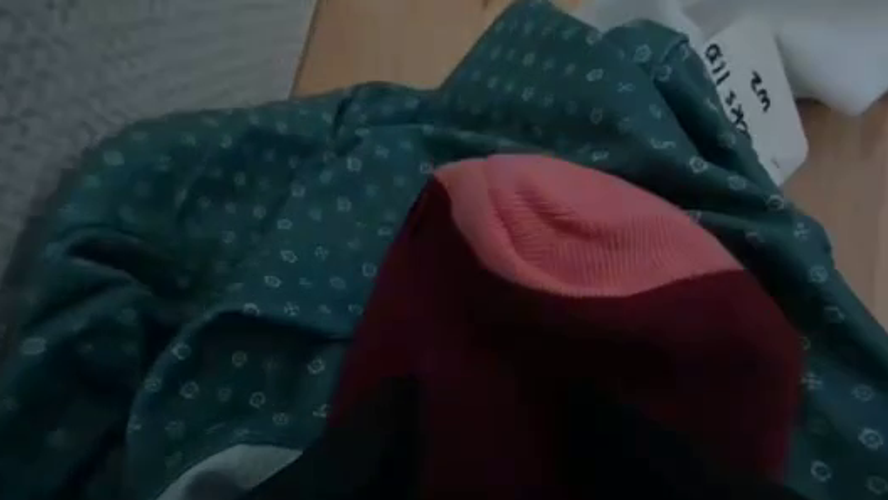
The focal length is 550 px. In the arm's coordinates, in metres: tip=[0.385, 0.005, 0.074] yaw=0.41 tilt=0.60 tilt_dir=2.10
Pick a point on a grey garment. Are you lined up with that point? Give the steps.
Grey garment: at (27, 74)
Going straight down, the gripper lands at: (488, 402)
Gap right in the picture ≈ -0.076 m
Gap up in the picture ≈ 0.053 m
Picture right, in the arm's axes = (cos(yaw), sin(yaw)) = (cos(0.41), sin(0.41)) = (0.917, 0.399)
Picture up, in the arm's axes = (-sin(yaw), cos(yaw)) = (-0.399, 0.917)
Move = gap right * picture right + gap up * picture up = -0.076 * (0.917, 0.399) + 0.053 * (-0.399, 0.917) = (-0.091, 0.018) m
Target = tip + move = (0.385, 0.005) + (-0.091, 0.018) = (0.294, 0.023) m
Length of the move = sqrt((-0.091)^2 + 0.018^2) = 0.093 m
Lined up (within 0.02 m)? 0.093 >= 0.02, so no
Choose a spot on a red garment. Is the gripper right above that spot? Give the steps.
Red garment: at (555, 285)
Going straight down, the gripper lands at: (488, 402)
Gap right in the picture ≈ 0.011 m
Gap up in the picture ≈ 0.017 m
Picture right, in the arm's axes = (cos(yaw), sin(yaw)) = (cos(0.41), sin(0.41)) = (0.917, 0.399)
Picture up, in the arm's axes = (-sin(yaw), cos(yaw)) = (-0.399, 0.917)
Move = gap right * picture right + gap up * picture up = 0.011 * (0.917, 0.399) + 0.017 * (-0.399, 0.917) = (0.003, 0.020) m
Target = tip + move = (0.385, 0.005) + (0.003, 0.020) = (0.388, 0.025) m
Length of the move = sqrt(0.003^2 + 0.020^2) = 0.02022 m
Lined up (within 0.02 m)? 0.02022 >= 0.02, so no
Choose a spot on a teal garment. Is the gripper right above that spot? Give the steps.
Teal garment: at (234, 209)
Going straight down, the gripper lands at: (488, 402)
Gap right in the picture ≈ -0.056 m
Gap up in the picture ≈ 0.043 m
Picture right, in the arm's axes = (cos(yaw), sin(yaw)) = (cos(0.41), sin(0.41)) = (0.917, 0.399)
Picture up, in the arm's axes = (-sin(yaw), cos(yaw)) = (-0.399, 0.917)
Move = gap right * picture right + gap up * picture up = -0.056 * (0.917, 0.399) + 0.043 * (-0.399, 0.917) = (-0.069, 0.017) m
Target = tip + move = (0.385, 0.005) + (-0.069, 0.017) = (0.316, 0.022) m
Length of the move = sqrt((-0.069)^2 + 0.017^2) = 0.071 m
Lined up (within 0.02 m)? 0.071 >= 0.02, so no
